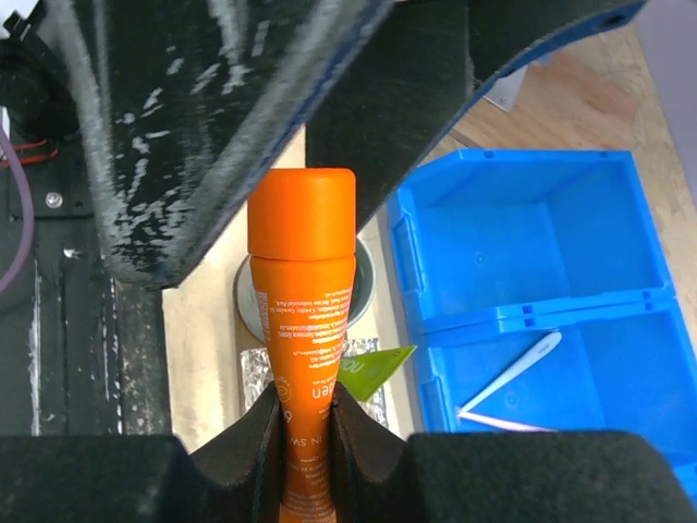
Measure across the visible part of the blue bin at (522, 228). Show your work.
Real span ~ 25.0 cm
Opposite edges: (394, 249), (647, 211)
Span in the image = sqrt((647 - 394)**2 + (249 - 211)**2) = 256 px
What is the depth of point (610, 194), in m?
0.483
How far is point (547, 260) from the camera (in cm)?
54.6
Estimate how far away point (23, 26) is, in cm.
29.4
